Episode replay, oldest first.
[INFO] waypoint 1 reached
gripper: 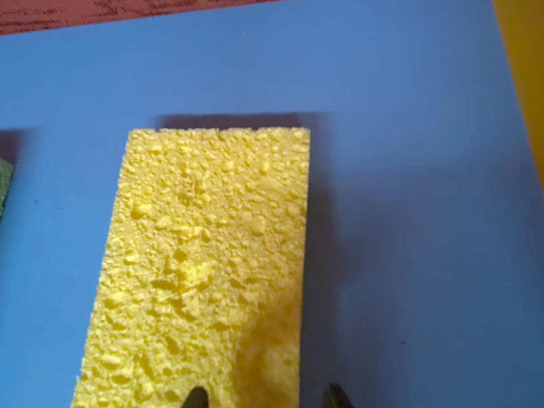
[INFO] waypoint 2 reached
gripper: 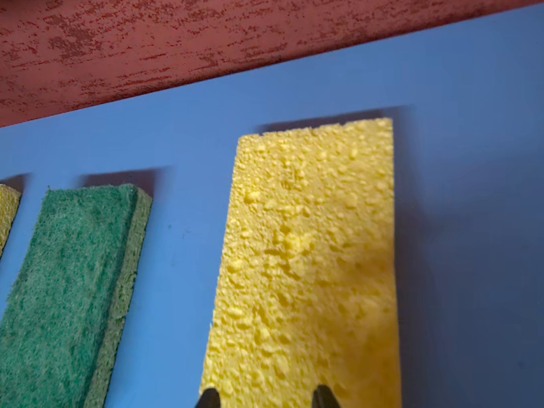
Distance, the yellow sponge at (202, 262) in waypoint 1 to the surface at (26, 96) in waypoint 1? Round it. 5 inches.
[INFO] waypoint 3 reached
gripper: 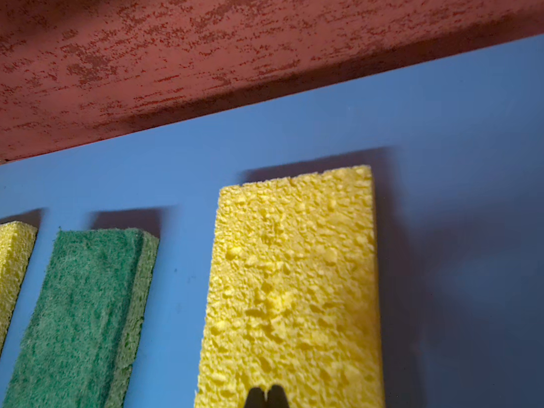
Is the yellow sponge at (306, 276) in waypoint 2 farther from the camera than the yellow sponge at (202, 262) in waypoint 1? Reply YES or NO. YES.
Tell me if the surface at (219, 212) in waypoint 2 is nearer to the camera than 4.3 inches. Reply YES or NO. NO.
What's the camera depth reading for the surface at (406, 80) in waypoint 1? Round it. 6 inches.
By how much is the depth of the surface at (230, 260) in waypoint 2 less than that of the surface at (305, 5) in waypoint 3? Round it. 6 inches.
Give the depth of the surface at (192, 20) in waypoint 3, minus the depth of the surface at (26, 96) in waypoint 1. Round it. 6 inches.
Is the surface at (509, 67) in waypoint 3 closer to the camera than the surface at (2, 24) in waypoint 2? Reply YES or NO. YES.
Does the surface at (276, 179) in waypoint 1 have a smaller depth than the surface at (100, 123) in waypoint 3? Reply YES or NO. YES.
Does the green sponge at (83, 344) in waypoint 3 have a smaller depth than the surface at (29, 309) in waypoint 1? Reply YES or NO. NO.
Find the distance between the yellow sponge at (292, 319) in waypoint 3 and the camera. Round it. 5 inches.
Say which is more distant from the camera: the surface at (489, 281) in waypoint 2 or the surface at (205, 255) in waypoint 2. The surface at (205, 255) in waypoint 2.
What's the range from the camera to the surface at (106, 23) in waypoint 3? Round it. 13 inches.
